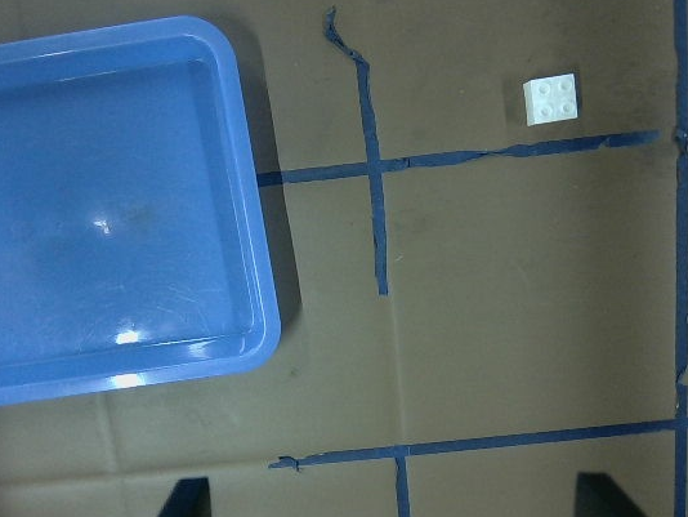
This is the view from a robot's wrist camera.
(1) For a narrow frame that holds only half the photo, left or right, which half should go in so the blue tray at column 101, row 252 is excluded?
Solution: Right.
(2) Which side of centre, left or right, is the only one the white block at column 550, row 97 is present in?
Solution: Right.
(3) Compared with the left side of the image, does the right side show less or more of the blue tray at column 101, row 252?
Solution: Less.
